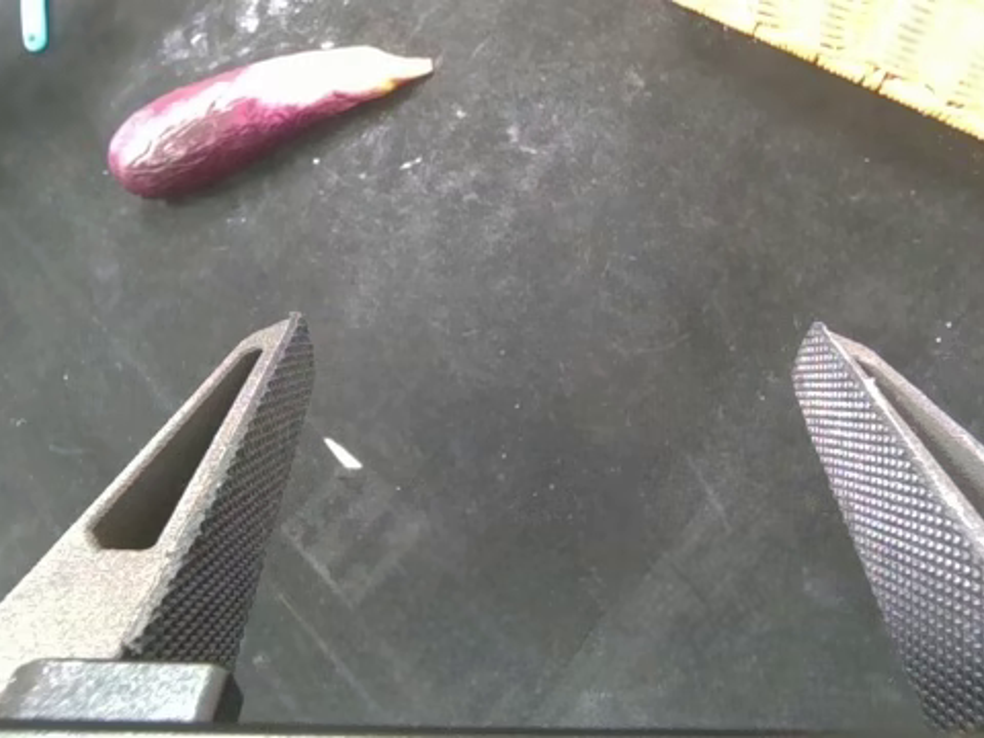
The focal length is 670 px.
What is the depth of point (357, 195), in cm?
33.9
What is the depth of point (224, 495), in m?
0.097
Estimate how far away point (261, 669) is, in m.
0.282
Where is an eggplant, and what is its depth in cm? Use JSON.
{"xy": [253, 113], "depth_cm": 33.2}
